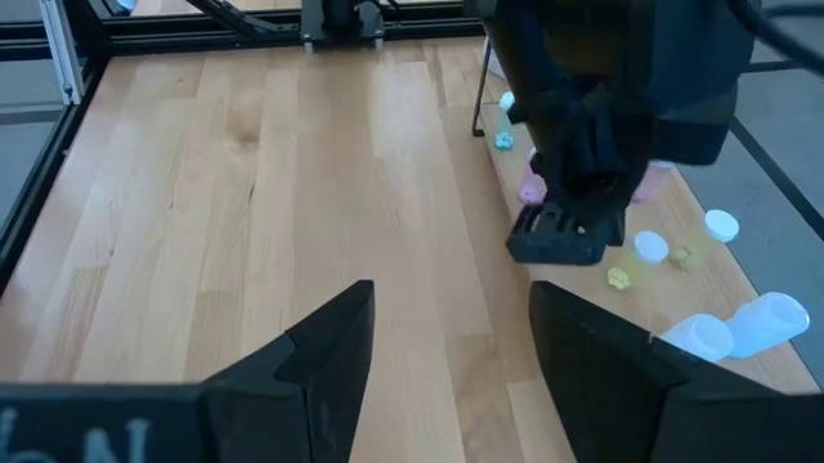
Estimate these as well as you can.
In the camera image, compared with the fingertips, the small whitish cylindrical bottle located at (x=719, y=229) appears higher.
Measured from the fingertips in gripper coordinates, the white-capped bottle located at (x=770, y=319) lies 24.8 cm to the right, 11.2 cm down and 15.8 cm forward.
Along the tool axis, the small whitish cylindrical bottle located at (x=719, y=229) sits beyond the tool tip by 21.8 cm.
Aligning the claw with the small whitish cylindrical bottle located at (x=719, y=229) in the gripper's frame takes 24.0 cm to the right and 6.6 cm down.
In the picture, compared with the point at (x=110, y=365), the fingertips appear higher.
